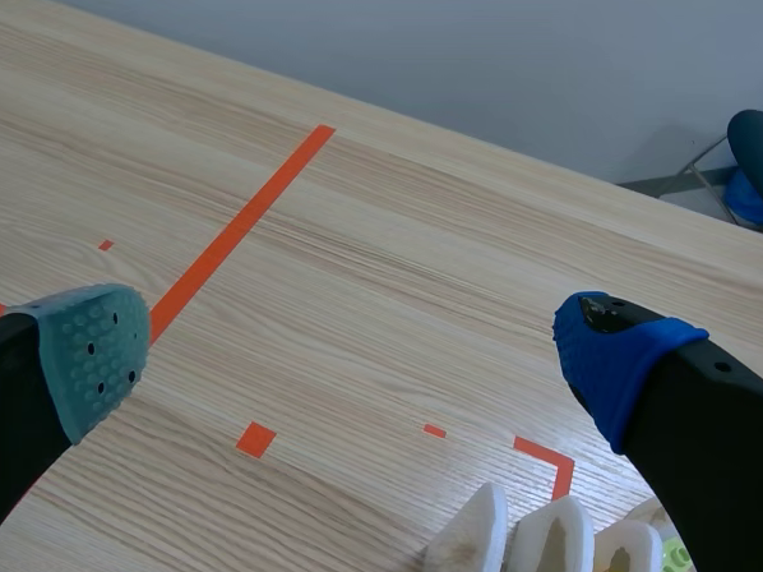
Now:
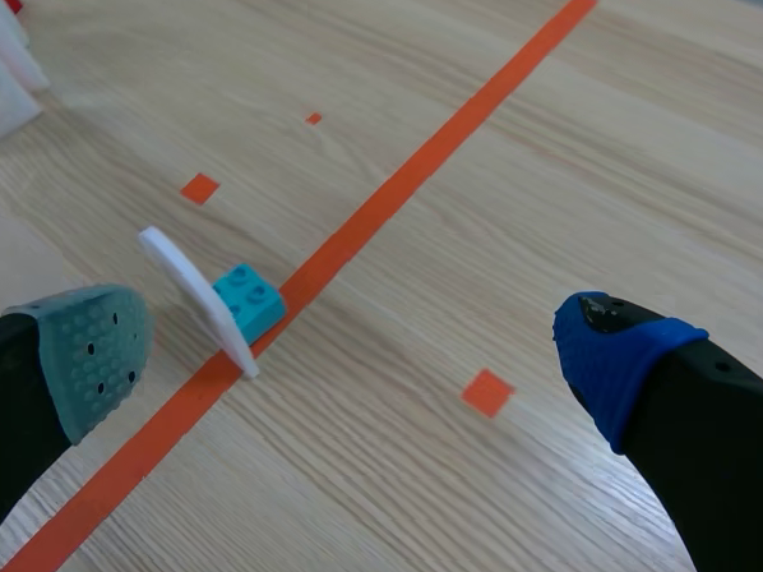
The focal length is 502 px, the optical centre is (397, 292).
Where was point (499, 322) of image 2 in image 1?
[263, 385]
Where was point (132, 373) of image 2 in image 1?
on the gripper
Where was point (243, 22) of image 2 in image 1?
[34, 166]
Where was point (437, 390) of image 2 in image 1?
[216, 445]
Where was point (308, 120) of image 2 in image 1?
[100, 247]
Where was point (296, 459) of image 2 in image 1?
[102, 524]
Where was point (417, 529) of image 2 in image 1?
[205, 552]
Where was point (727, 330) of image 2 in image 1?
[425, 361]
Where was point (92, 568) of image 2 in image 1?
out of view
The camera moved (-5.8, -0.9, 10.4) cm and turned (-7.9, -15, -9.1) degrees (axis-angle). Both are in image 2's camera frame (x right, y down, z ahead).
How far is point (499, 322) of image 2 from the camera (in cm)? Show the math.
Same point in image 1: (263, 385)
Lens distortion: small
Without the rotation = (263, 385) rotated by (7.9, 15, 9.1) degrees = (391, 302)
Shift in x = 391 − 499 = -108 px
Pixels from centre = 391 − 397 = -6 px
Depth = (focal length × move right − pixels from centre × move ahead) / shift = (502 × (-5.8) − (-6) × 10.4) / (-108) = (-2911.6 − (-62.4)) / (-108) = -2849.2 / (-108) = 26.4 cm
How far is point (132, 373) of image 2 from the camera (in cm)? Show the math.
Same point in image 1: it moves with the camera, so can't triangulate
Depth ≈ 10.5 cm
